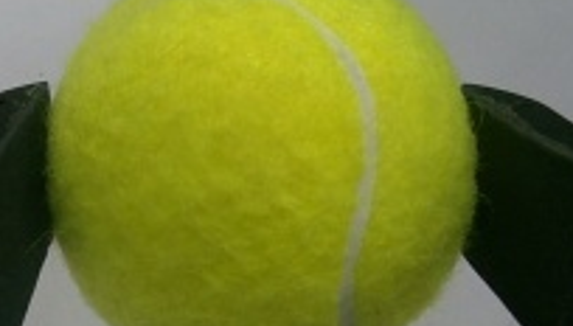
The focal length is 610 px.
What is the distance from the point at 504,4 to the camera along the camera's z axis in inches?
12.90

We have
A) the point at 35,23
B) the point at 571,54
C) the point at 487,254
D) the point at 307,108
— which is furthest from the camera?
the point at 571,54

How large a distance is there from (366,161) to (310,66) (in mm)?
15

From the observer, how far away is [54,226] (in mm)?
99

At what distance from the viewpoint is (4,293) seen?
8.0 centimetres

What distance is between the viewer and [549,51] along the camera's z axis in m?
0.314

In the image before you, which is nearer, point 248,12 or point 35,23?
point 248,12

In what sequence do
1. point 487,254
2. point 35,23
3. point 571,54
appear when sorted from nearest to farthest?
1. point 487,254
2. point 35,23
3. point 571,54

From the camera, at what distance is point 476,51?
0.301m

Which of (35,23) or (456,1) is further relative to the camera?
(456,1)

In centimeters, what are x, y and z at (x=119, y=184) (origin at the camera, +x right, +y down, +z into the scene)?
(-2.4, 0.3, 8.5)

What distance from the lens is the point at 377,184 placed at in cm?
8.4

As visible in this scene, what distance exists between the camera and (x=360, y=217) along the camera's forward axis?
8.4 centimetres

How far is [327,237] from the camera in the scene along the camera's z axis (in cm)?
8.3

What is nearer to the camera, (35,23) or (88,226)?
(88,226)

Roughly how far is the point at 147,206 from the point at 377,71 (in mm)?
37

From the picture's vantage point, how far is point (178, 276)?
8.5 cm

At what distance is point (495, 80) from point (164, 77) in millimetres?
239

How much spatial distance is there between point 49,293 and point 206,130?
12.8cm

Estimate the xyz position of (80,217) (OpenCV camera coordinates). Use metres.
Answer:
(-0.032, 0.008, 0.091)

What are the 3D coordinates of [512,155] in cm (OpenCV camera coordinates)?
(3.4, -0.1, 9.8)

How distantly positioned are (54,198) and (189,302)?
0.029m

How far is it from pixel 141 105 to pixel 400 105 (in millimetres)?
36
